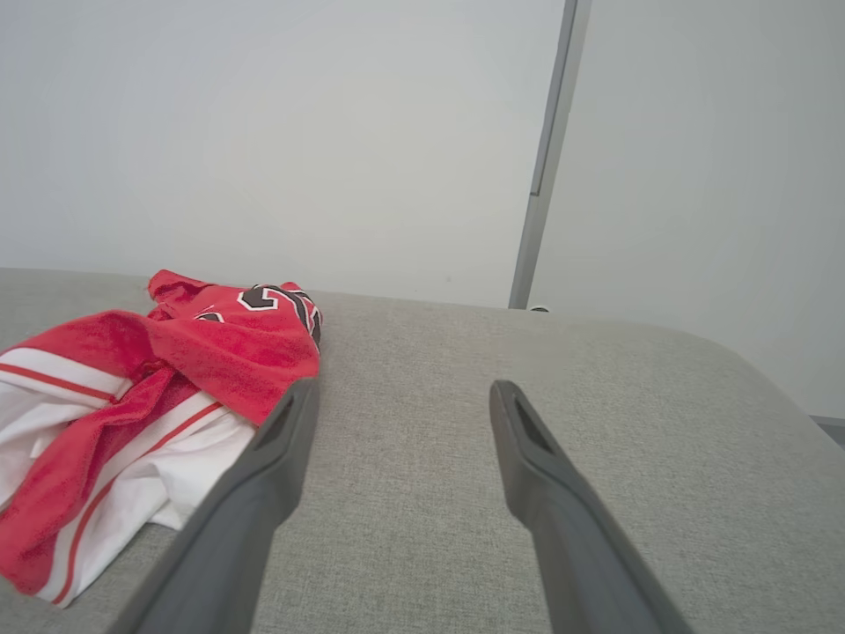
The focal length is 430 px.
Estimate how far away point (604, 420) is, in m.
0.310
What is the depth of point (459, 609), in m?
0.194
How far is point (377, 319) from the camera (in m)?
0.418
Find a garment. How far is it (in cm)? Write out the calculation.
Position in the image: (99, 395)
Edge pixels: (22, 341), (144, 523)
Span in pixels = sqrt((144 - 22)^2 + (523 - 341)^2) = 219 px
Actual span: about 10.7 cm
Distance from the camera = focal length * actual span / span in pixels = 430 * 10.7 / 219 = 21.0 cm
